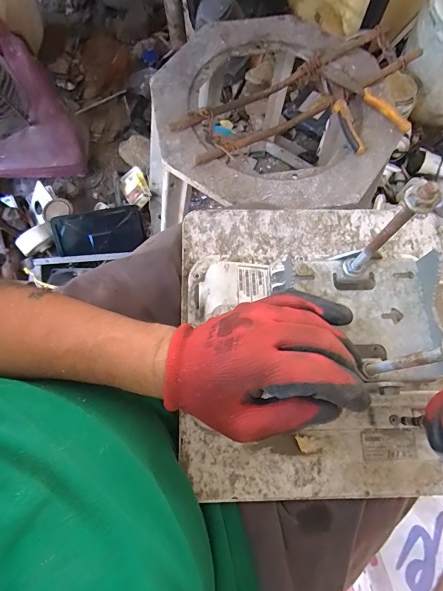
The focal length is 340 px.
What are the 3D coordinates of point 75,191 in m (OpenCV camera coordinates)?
(-0.392, -0.278, 0.912)

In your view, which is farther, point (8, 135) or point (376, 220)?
point (8, 135)

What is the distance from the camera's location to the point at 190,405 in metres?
0.243

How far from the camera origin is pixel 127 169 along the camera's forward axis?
0.887 meters

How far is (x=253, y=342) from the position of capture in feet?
0.720

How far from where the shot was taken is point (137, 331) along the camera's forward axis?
27.3cm

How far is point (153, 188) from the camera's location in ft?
2.782

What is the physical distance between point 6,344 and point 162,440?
0.160 meters

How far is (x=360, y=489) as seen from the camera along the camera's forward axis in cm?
32.0

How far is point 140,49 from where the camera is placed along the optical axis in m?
1.045

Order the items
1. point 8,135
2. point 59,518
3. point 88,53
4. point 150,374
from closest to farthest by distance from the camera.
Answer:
point 59,518
point 150,374
point 8,135
point 88,53

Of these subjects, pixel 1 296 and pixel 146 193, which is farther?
pixel 146 193

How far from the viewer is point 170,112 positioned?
21.38 inches

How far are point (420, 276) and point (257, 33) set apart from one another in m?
0.567

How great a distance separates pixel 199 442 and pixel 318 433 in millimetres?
117

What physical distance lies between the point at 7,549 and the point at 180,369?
0.132 m

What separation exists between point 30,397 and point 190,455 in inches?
6.19

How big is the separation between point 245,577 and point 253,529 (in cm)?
3.7

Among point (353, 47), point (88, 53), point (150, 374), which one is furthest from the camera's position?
point (88, 53)

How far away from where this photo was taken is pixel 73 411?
24.9cm

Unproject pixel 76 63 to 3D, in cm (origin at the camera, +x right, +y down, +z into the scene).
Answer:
(-45.0, -72.3, 105.9)

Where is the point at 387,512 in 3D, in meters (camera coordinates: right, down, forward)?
(0.159, 0.208, 0.327)

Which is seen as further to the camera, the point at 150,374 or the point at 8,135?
the point at 8,135
